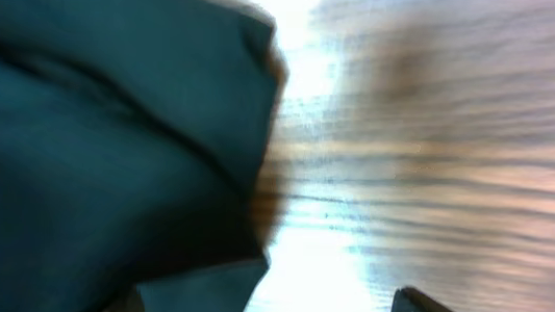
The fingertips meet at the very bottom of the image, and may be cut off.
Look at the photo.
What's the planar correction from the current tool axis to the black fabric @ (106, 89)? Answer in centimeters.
5.9 cm left / 5.0 cm up
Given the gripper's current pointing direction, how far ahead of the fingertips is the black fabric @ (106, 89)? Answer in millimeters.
Around 54 mm
